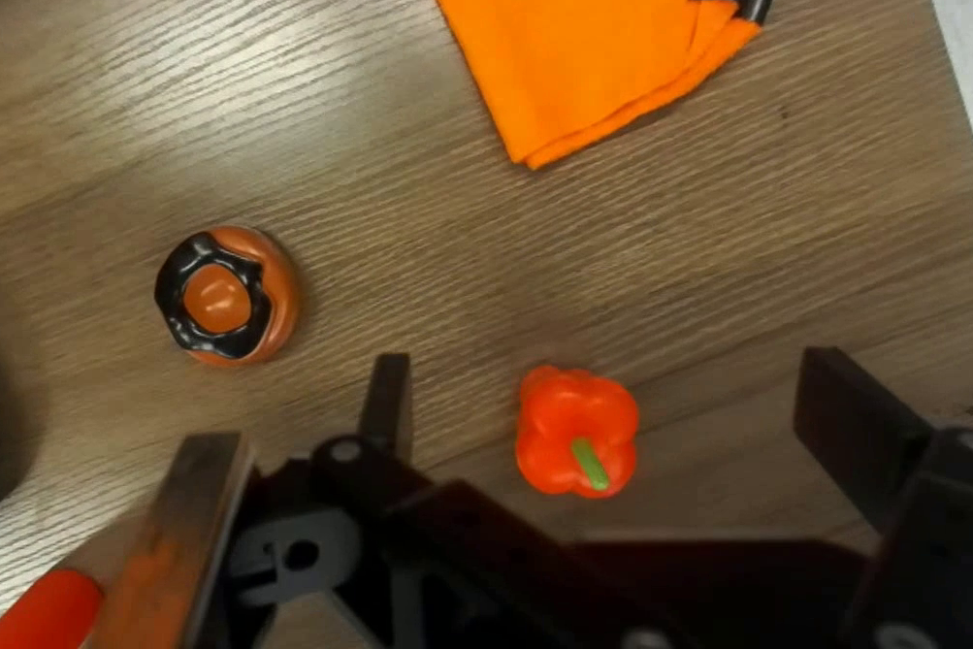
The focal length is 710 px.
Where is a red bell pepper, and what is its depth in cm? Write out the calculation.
Location: (578, 425)
Opposite edges: (572, 493), (582, 370)
Size in the image = √((582 - 572)² + (493 - 370)²) = 123 px
Real size ≈ 4.9 cm
Distance = focal length × real size / size in the image = 710 × 4.9 / 123 = 28.3 cm
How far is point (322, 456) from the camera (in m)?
0.11
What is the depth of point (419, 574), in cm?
9.3
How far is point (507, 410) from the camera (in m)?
0.33
